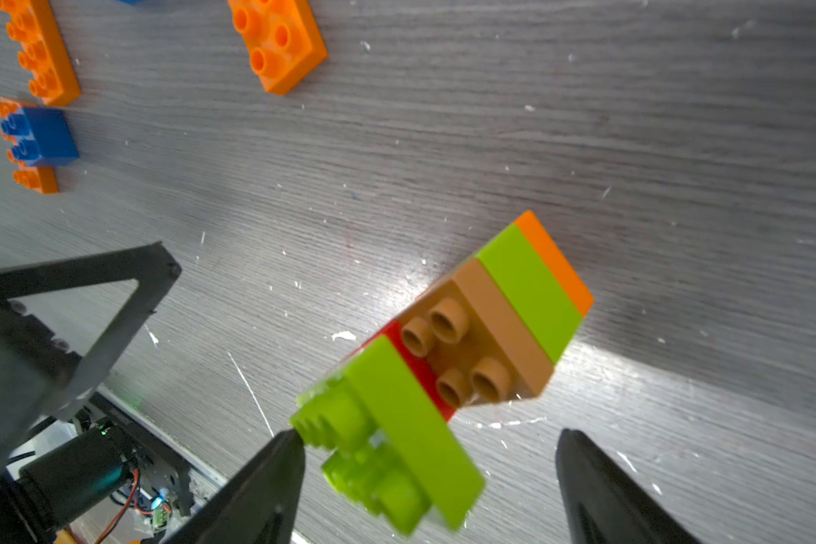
How do I reposition the tool tip sideways and up or down so it's aimed at the orange oblong brick located at x=271, y=13 in cm?
7 centimetres to the left and 11 centimetres up in the gripper's own frame.
